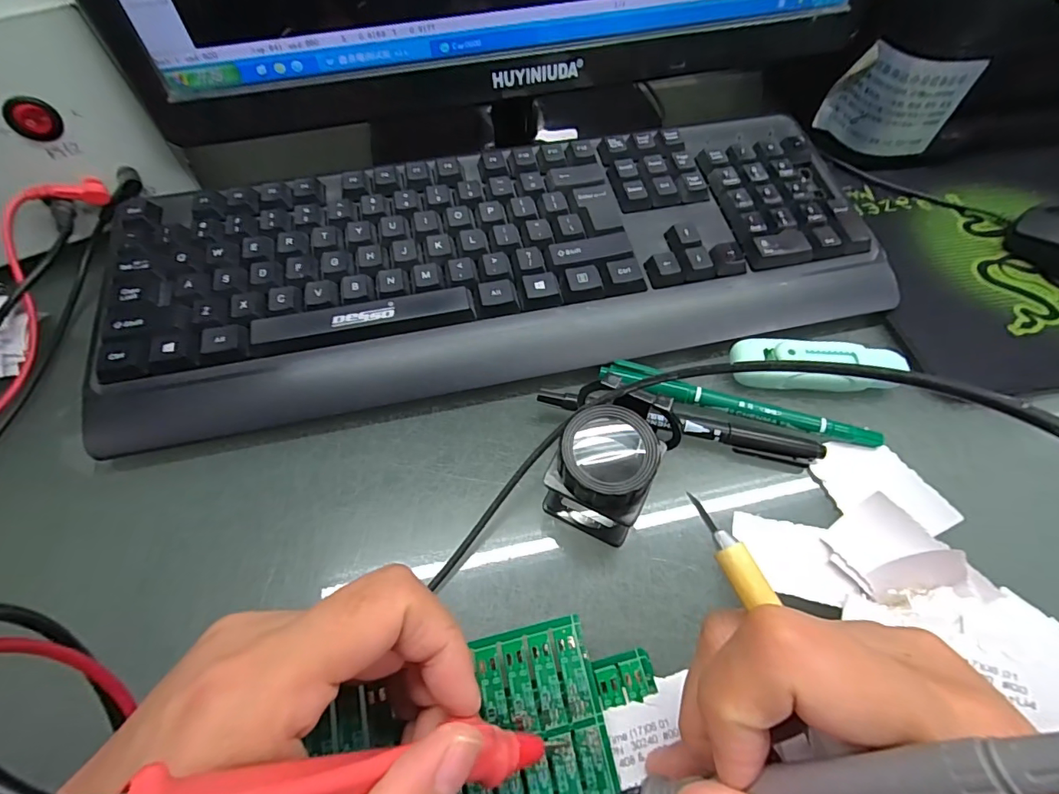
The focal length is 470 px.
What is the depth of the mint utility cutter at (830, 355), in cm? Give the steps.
Edges: (729, 361), (910, 369)
Real size across the line of sight ≈ 9.6 cm
Size in pixels = √((910 − 729)² + (369 − 361)²) = 181 px
Depth = focal length × real size / size in pixels = 470 × 9.6 / 181 = 24.9 cm
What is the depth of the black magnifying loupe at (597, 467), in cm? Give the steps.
Edges: (628, 407), (577, 528)
Real size across the line of sight ≈ 5.6 cm
Size in pixels = √((628 − 577)² + (528 − 407)²) = 131 px
Depth = focal length × real size / size in pixels = 470 × 5.6 / 131 = 20.1 cm
